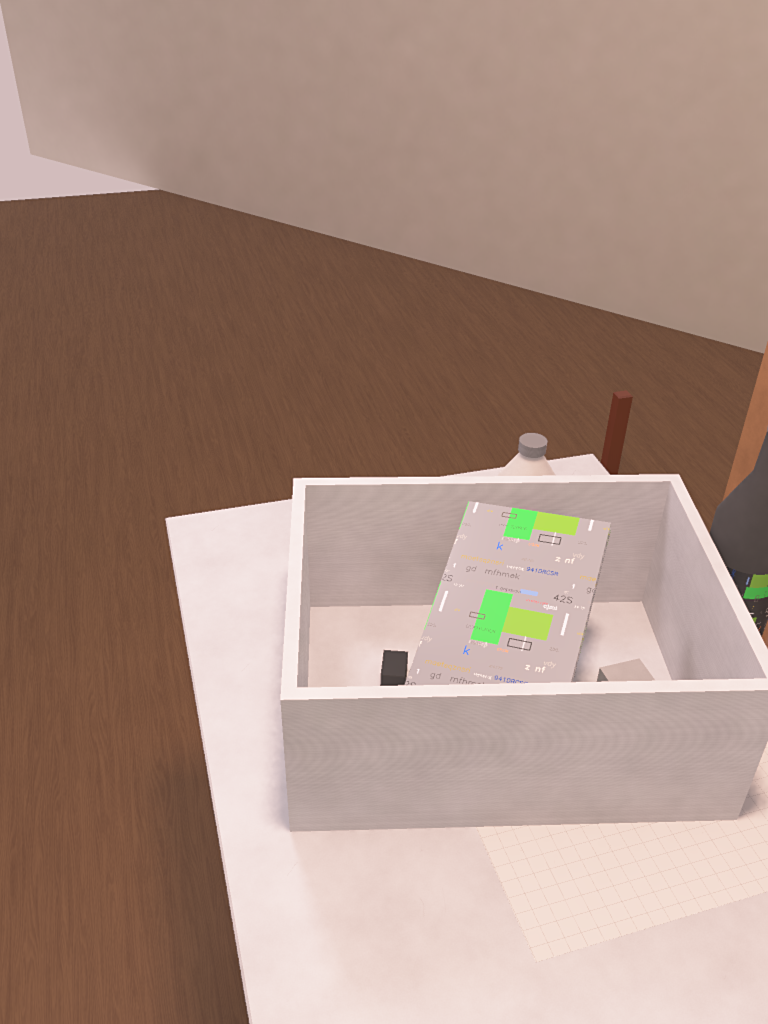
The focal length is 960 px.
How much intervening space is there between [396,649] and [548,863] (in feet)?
0.927

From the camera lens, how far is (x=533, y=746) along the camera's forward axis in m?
0.785

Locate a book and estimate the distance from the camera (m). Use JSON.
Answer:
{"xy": [512, 599], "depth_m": 0.886}

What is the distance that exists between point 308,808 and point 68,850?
1252mm

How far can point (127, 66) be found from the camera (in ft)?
15.418

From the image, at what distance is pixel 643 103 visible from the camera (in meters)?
3.408

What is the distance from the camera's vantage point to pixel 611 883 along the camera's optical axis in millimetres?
805

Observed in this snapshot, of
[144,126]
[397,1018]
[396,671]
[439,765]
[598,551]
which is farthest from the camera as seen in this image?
[144,126]

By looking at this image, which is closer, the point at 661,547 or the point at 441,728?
the point at 441,728

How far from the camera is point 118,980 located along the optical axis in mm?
1666

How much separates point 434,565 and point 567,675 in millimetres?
249

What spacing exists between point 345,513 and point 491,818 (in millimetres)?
336

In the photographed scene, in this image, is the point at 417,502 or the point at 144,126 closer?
the point at 417,502

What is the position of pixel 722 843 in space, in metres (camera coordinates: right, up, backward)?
(0.297, -0.291, -0.838)

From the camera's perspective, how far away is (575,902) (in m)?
0.791

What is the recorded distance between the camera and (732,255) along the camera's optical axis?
3.495 meters

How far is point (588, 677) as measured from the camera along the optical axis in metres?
0.990

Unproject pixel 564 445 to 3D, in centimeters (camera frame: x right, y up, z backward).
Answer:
(58.0, 21.4, -307.2)
